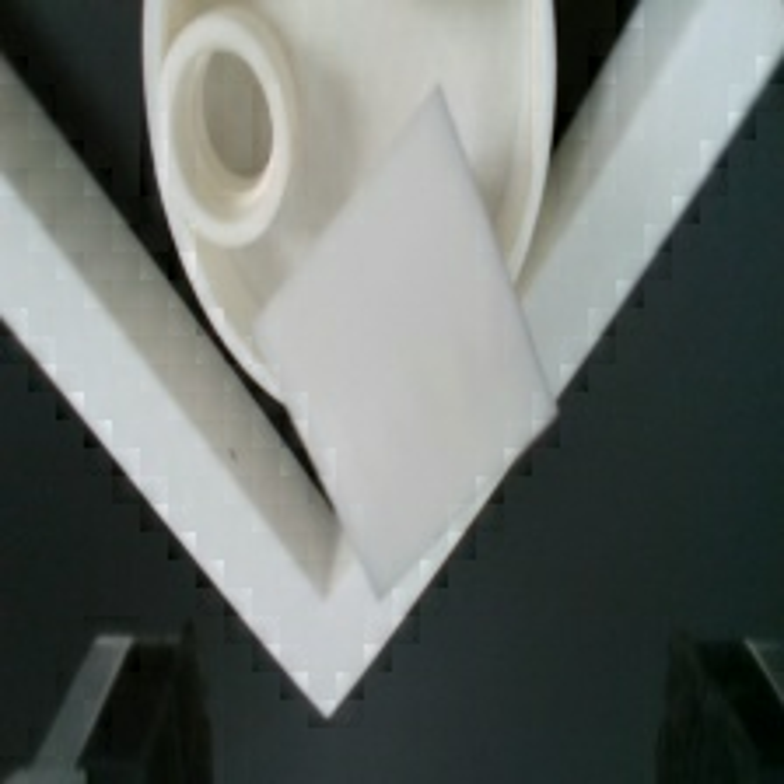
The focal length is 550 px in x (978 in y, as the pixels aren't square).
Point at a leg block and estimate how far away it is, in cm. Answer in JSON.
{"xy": [407, 337], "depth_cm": 8.8}
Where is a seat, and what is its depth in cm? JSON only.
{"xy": [323, 141], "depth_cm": 16.1}
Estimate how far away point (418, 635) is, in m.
0.214
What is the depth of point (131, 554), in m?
0.202
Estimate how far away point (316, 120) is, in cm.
16.0
